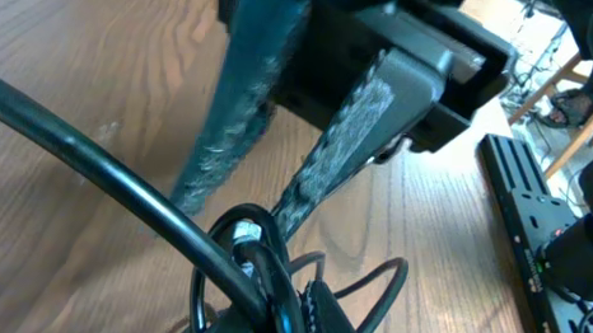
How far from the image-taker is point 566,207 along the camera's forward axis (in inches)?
17.92

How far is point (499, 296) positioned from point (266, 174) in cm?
25.1

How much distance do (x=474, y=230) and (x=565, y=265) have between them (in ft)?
0.30

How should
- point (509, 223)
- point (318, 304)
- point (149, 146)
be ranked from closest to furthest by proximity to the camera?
point (318, 304), point (149, 146), point (509, 223)

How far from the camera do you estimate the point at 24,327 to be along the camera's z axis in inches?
11.07

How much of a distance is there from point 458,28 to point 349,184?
318mm

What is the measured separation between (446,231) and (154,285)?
0.29 meters

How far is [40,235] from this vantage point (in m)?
0.33

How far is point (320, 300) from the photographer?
0.08m

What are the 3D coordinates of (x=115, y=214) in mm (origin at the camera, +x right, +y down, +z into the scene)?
(-158, 41, 357)

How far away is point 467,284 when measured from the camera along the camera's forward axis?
0.39 meters

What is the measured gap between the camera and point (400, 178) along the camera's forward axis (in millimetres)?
469

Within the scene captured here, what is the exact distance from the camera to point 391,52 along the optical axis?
124 mm

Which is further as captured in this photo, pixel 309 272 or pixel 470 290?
pixel 470 290

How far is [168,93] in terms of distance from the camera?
479mm

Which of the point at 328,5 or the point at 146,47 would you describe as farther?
the point at 146,47

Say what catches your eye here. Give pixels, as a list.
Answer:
- black cable (71, 148)

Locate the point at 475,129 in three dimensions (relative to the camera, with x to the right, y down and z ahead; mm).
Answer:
(246, -52, 571)
